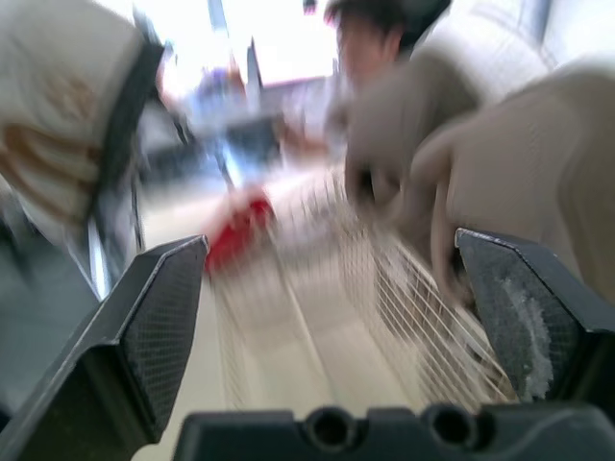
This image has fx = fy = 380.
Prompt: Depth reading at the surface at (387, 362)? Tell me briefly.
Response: Relative to the camera, the surface at (387, 362) sits at a depth of 15.0 inches.

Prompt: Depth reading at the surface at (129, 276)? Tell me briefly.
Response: Relative to the camera, the surface at (129, 276) sits at a depth of 2.8 inches.

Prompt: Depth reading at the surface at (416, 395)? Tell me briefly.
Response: Relative to the camera, the surface at (416, 395) sits at a depth of 13.7 inches.

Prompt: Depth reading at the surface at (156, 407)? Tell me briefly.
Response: Relative to the camera, the surface at (156, 407) sits at a depth of 2.6 inches.

